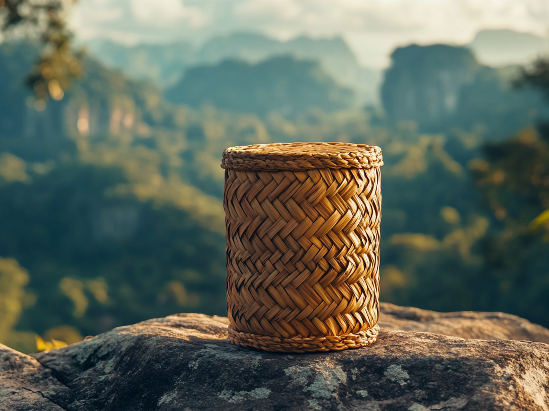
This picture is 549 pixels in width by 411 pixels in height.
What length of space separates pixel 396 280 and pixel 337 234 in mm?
41745

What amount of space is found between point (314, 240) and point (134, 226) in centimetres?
7133

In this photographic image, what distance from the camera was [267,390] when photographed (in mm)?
1872

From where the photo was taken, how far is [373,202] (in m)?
2.24

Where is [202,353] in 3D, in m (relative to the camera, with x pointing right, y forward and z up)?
(-0.26, 2.10, -0.54)

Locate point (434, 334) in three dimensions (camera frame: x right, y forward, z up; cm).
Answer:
(66, 237, -53)

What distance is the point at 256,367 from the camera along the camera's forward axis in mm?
2000

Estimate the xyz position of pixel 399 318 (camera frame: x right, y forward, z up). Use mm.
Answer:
(691, 3190, -624)

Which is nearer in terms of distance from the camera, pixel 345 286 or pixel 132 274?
pixel 345 286

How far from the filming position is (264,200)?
2.08 metres

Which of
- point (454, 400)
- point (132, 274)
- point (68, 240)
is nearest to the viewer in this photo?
point (454, 400)

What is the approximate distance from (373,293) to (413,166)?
6627 centimetres

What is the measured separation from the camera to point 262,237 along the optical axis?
211 cm

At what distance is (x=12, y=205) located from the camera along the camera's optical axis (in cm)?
7409

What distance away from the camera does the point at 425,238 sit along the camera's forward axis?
166 feet

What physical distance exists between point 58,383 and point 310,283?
1.02 m

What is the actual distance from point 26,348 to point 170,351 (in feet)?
150

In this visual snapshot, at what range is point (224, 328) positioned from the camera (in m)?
2.71

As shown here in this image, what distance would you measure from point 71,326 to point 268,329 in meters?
53.9

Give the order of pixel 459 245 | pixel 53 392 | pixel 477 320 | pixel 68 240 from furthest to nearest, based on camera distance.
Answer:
pixel 68 240 → pixel 459 245 → pixel 477 320 → pixel 53 392

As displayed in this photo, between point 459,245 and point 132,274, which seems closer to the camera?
point 459,245

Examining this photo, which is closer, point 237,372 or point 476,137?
point 237,372

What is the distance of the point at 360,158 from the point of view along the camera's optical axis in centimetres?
210
